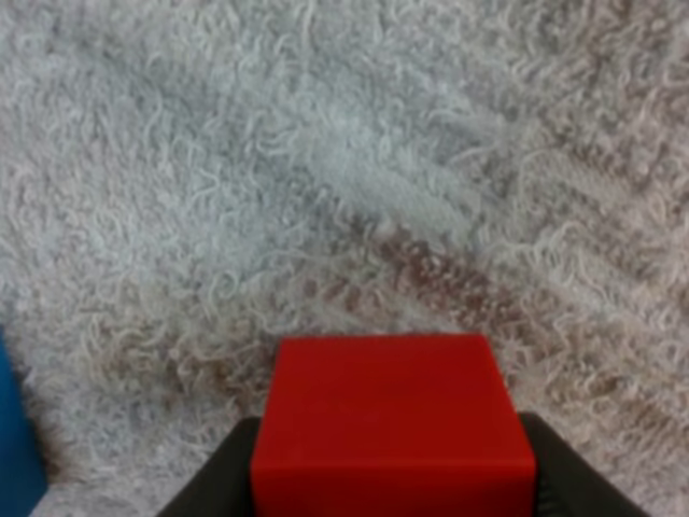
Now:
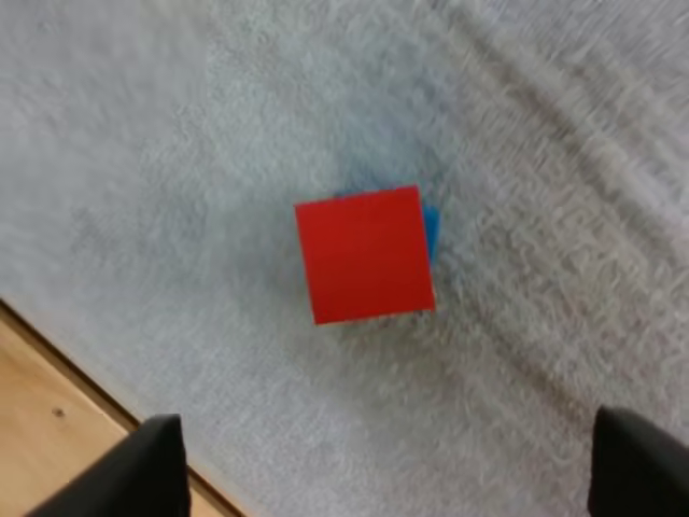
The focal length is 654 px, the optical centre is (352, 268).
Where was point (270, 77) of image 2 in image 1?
out of view
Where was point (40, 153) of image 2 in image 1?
out of view
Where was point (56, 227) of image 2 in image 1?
out of view
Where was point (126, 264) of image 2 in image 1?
out of view
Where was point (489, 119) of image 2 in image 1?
[30, 125]
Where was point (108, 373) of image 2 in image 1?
out of view
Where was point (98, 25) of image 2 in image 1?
out of view
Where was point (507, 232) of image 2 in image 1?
[185, 350]
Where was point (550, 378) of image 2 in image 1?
out of view
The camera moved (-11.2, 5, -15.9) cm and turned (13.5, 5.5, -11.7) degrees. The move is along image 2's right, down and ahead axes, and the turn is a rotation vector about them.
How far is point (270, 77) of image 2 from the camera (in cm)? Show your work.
In image 1: out of view, so can't triangulate
Depth ≈ 26.0 cm
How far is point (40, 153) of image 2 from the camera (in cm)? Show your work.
In image 1: out of view, so can't triangulate
Depth ≈ 26.8 cm
